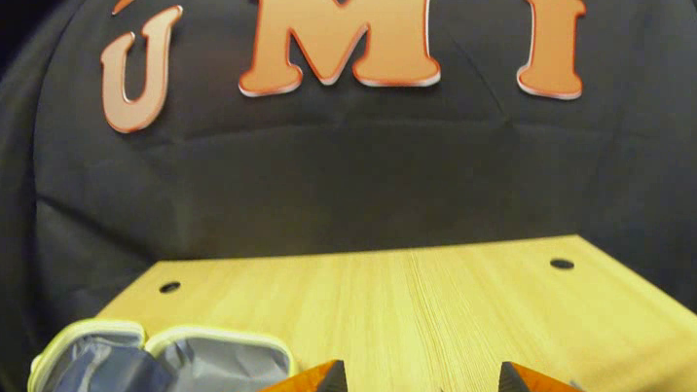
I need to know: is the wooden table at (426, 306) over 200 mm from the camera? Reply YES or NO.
YES.
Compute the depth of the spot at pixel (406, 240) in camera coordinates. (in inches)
Roughly 25.4 in from the viewpoint.
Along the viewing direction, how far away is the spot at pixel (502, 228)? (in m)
Somewhere near 0.591 m.
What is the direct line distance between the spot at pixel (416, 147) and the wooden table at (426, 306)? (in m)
About 0.332 m, straight-line.
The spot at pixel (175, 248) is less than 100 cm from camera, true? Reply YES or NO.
YES.
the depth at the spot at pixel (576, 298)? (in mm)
Somewhere near 383 mm.
